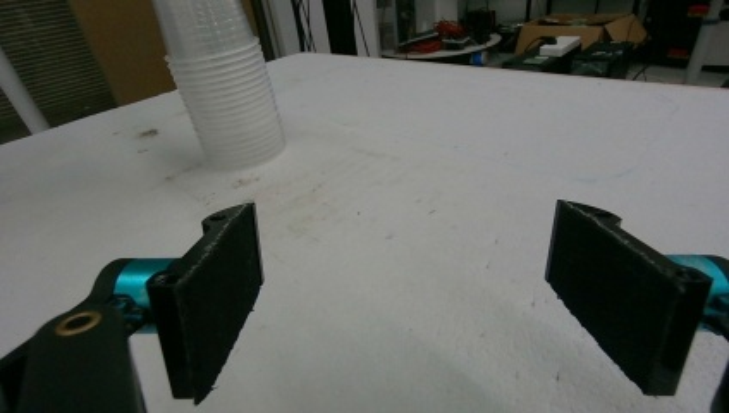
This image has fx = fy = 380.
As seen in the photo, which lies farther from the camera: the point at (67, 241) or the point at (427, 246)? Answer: The point at (67, 241)
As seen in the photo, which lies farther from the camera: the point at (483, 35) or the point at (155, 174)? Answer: The point at (483, 35)
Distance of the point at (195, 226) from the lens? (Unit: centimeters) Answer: 24.2 centimetres
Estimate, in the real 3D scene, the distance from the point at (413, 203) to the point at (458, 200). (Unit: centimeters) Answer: 2.7 centimetres
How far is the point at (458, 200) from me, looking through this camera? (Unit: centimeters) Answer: 22.7 centimetres
